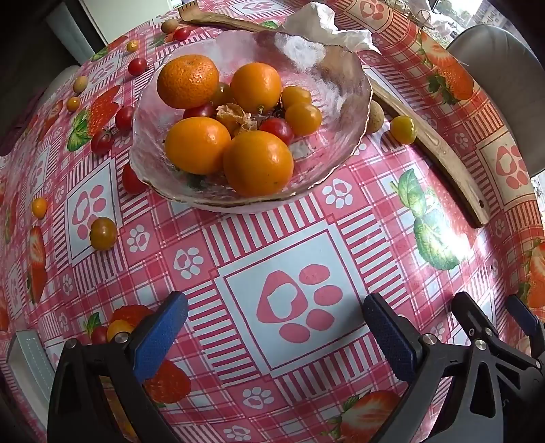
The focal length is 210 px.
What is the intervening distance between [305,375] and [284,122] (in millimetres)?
149

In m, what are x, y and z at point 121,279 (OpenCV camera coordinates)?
(-0.105, 0.032, 0.113)

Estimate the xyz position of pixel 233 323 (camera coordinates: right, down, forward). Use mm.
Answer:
(-23, 51, 110)

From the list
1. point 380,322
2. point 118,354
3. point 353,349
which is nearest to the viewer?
point 118,354

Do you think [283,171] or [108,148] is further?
[108,148]

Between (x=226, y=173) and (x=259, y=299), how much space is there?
0.069 meters

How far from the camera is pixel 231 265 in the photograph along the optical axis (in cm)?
11.5

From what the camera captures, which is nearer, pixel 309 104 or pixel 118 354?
pixel 118 354

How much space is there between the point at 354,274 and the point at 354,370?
6.3cm

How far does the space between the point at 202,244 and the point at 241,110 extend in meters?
0.080

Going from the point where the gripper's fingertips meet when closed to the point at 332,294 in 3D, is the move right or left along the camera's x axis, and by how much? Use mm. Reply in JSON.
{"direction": "right", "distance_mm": 33}

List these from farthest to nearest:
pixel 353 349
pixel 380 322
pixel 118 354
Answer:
pixel 353 349
pixel 380 322
pixel 118 354

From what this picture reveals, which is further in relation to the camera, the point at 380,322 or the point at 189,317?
the point at 189,317

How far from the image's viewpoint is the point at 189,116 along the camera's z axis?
0.342ft

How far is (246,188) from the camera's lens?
0.307 feet

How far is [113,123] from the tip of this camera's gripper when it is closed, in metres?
0.206

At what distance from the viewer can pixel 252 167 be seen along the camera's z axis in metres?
0.089

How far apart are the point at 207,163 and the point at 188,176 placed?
0.015 m

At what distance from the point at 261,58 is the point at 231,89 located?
1.97 inches

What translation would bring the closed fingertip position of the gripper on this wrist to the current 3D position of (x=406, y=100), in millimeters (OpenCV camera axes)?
(123, -158, 8)

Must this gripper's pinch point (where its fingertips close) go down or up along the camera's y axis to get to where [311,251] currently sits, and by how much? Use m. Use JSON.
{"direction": "up", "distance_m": 0.024}

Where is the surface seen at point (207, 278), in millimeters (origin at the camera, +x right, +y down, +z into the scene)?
(-38, 26, 114)

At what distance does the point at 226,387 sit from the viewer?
10.2 centimetres

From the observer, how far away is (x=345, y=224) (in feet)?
0.389

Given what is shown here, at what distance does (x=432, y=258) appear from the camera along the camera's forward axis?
0.376 feet

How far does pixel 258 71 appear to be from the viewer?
99 mm

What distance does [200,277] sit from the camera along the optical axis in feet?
0.373
